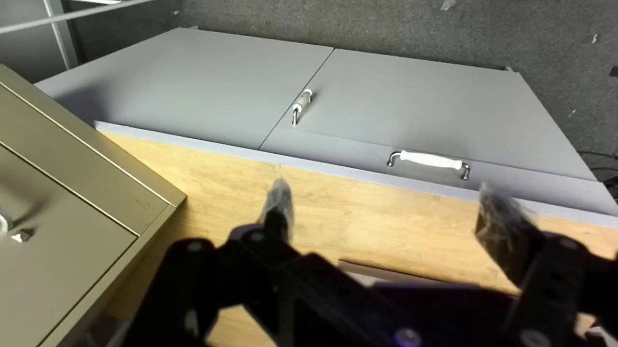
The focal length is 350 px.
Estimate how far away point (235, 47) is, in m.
1.07
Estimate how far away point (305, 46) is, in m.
1.15
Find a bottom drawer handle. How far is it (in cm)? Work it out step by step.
Position in the image: (428, 159)
Endpoints: (389, 156), (469, 171)
Size in the image = sqrt((469 - 389)**2 + (171 - 156)**2) = 81 px
Physical size ~ 12.9 cm
Depth = focal length * physical size / size in the image = 350 * 12.9 / 81 = 55.7 cm
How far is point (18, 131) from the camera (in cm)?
53.1
